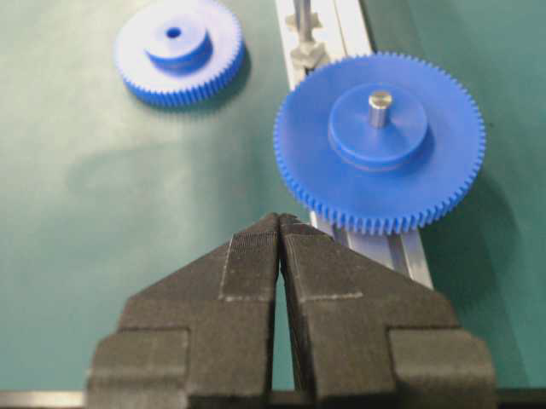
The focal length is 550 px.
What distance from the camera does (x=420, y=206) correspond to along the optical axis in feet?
0.898

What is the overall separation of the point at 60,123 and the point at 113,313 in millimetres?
154

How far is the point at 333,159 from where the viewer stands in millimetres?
290

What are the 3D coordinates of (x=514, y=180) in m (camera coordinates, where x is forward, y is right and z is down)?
(0.353, 0.156, -0.021)

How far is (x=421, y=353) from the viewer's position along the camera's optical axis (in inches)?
3.10

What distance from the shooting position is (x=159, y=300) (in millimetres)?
94

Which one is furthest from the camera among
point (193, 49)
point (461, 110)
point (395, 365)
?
point (193, 49)

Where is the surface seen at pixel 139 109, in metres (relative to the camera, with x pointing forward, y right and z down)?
(0.401, -0.094, -0.075)

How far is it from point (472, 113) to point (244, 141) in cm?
15.1

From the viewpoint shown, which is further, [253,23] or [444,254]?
[253,23]

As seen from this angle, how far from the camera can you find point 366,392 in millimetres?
78

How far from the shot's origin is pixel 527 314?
0.312 meters

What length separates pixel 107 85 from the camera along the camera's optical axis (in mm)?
414

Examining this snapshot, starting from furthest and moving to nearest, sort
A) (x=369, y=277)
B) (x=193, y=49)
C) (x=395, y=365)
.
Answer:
1. (x=193, y=49)
2. (x=369, y=277)
3. (x=395, y=365)

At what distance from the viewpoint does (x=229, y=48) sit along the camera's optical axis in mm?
408

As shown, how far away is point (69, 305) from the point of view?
0.332 metres

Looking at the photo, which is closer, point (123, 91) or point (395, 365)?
point (395, 365)

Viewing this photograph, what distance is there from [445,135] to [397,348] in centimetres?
23.4

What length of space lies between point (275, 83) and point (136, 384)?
0.347 meters

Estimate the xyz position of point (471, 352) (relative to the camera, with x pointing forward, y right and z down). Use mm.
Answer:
(79, 29, 20)

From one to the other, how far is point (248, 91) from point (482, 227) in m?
0.185
